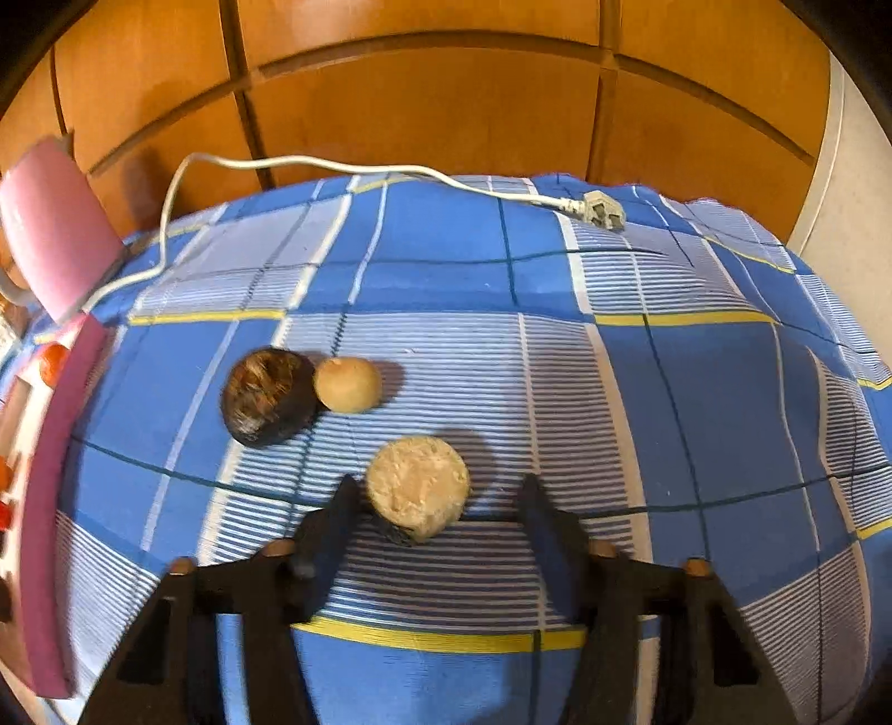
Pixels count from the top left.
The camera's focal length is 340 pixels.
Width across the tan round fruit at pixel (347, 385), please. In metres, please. 0.029 metres or so.
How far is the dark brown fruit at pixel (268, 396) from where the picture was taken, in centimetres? Estimated at 12.8 centimetres.
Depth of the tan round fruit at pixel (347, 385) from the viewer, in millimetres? 134 millimetres, roughly.
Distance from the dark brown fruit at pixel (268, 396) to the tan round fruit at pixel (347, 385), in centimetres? About 3.4 centimetres.
